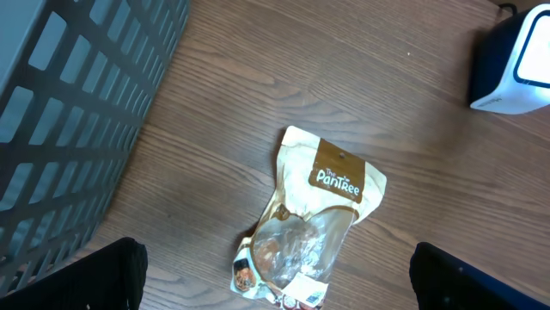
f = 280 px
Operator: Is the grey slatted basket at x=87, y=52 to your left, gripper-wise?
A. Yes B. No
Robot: A.
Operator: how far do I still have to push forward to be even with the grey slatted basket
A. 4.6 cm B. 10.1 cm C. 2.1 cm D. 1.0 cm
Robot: B.
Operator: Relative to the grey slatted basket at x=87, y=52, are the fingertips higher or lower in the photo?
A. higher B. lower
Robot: B.
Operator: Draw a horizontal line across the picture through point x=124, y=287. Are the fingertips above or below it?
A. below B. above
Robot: B.
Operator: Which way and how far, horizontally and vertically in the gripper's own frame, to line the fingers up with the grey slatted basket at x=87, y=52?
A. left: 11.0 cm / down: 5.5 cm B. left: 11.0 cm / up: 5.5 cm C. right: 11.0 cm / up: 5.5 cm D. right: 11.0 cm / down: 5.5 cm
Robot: B.
